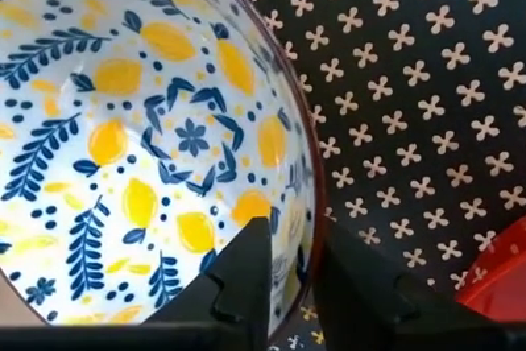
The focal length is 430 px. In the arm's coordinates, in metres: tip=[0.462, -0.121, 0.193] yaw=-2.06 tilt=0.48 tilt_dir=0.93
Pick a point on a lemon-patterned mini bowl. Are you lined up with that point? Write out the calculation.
Lemon-patterned mini bowl: pixel (120, 135)
Going straight down, the gripper lands at: (340, 183)
Gap right in the picture ≈ -0.076 m
Gap up in the picture ≈ 0.013 m
Picture right, in the arm's axes = (cos(yaw), sin(yaw)) = (cos(-2.06), sin(-2.06)) = (-0.470, -0.883)
Picture up, in the arm's axes = (-sin(yaw), cos(yaw)) = (0.883, -0.470)
Move = gap right * picture right + gap up * picture up = -0.076 * (-0.470, -0.883) + 0.013 * (0.883, -0.470) = (0.047, 0.061) m
Goal = tip + move = (0.462, -0.121) + (0.047, 0.061) = (0.509, -0.060) m
Length of the move = sqrt(0.047^2 + 0.061^2) = 0.077 m
Lined up (within 0.02 m)? 0.077 >= 0.02, so no
